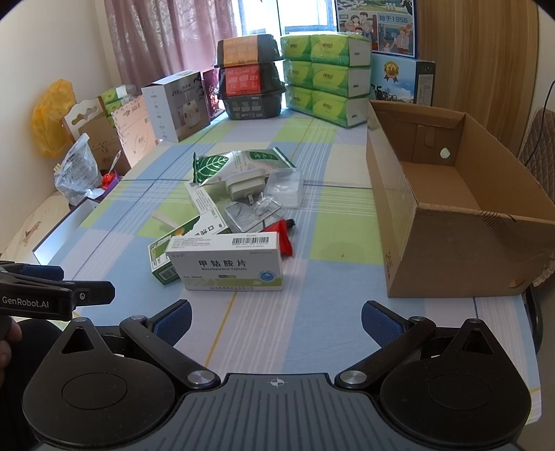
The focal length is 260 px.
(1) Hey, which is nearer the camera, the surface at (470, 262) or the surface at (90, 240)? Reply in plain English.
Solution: Going with the surface at (470, 262).
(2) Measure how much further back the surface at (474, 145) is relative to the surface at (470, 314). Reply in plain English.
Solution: By about 12.0 cm.
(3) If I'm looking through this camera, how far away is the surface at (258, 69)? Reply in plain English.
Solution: Around 59.9 cm.
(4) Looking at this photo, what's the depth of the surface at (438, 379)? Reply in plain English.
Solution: It's about 4.9 cm away.
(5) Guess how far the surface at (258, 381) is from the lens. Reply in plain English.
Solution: Close to 5.6 cm.
